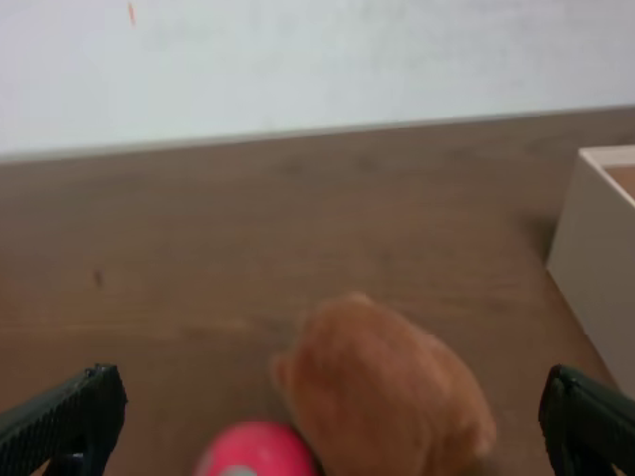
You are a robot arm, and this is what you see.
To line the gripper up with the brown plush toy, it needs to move 1 in right.
